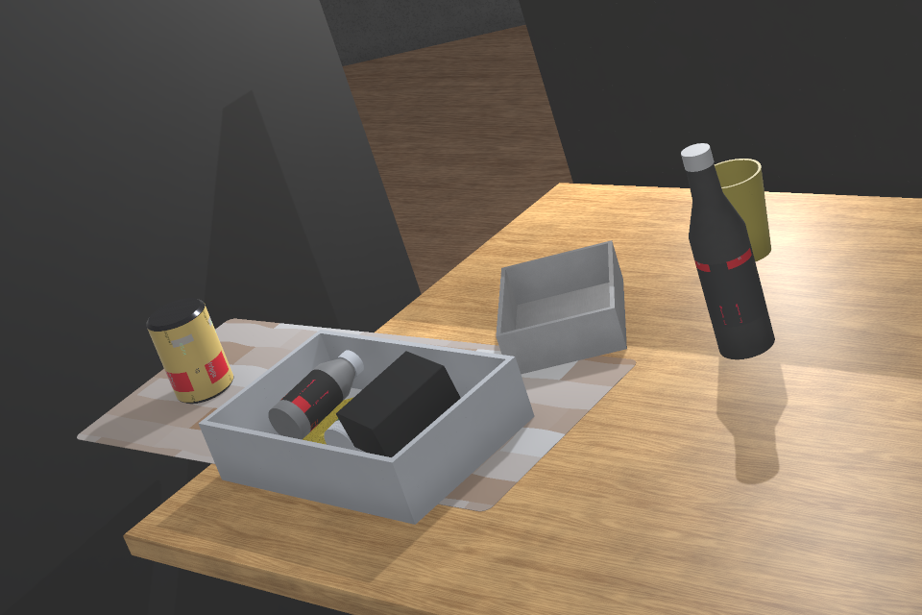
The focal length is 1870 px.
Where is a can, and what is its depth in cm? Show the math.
Pixel: (190, 351)
Endpoints: (170, 303), (209, 399)
Apparent span = √((209 - 170)² + (399 - 303)²) = 104 px
Real span ≈ 12.5 cm
Depth = focal length × real span / apparent span = 1870 × 12.5 / 104 = 224.8 cm
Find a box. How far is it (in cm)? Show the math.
Pixel: (398, 405)
Endpoints: (353, 443), (443, 366)
Apparent span = √((443 - 353)² + (443 - 366)²) = 118 px
Real span ≈ 12.3 cm
Depth = focal length × real span / apparent span = 1870 × 12.3 / 118 = 194.9 cm
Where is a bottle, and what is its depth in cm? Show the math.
Pixel: (315, 396)
Endpoints: (277, 432), (358, 357)
Apparent span = √((358 - 277)² + (432 - 357)²) = 110 px
Real span ≈ 12.4 cm
Depth = focal length × real span / apparent span = 1870 × 12.4 / 110 = 210.8 cm
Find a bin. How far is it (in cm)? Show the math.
Pixel: (559, 299)
Endpoints: (496, 324), (624, 293)
Apparent span = √((624 - 496)² + (324 - 293)²) = 132 px
Real span ≈ 14.7 cm
Depth = focal length × real span / apparent span = 1870 × 14.7 / 132 = 208.2 cm
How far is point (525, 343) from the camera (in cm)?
205.8
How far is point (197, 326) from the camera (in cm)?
221.8
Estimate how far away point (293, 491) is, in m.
1.981
